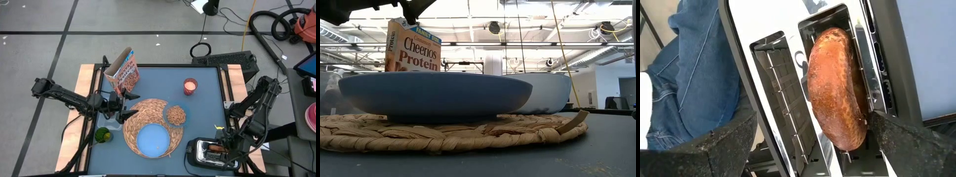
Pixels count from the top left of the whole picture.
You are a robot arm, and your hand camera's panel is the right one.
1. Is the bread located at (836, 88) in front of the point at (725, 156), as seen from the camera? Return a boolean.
False
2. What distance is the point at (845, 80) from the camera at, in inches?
3.7 in
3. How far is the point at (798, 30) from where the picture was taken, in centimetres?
10.9 cm
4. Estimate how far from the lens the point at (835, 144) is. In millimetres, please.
108 mm
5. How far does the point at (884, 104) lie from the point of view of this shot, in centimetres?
10.3 cm
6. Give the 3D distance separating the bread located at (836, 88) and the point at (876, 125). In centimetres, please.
3.7 cm
